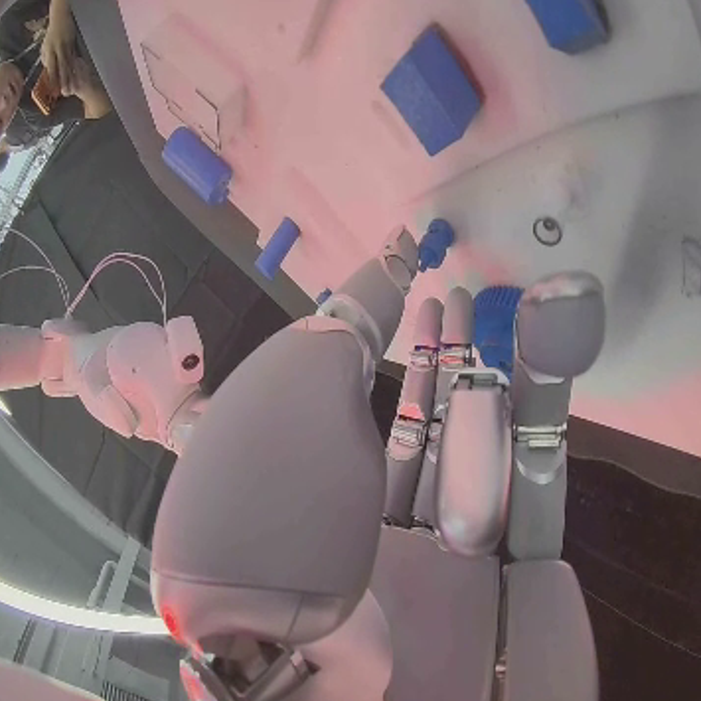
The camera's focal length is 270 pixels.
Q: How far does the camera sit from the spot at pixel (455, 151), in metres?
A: 0.078m
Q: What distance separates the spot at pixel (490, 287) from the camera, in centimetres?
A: 12.2cm
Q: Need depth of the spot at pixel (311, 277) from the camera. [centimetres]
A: 25.8cm
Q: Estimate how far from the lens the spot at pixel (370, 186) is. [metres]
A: 0.123m
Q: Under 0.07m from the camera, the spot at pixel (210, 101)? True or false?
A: false
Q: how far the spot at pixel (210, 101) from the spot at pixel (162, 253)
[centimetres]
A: 114.8cm
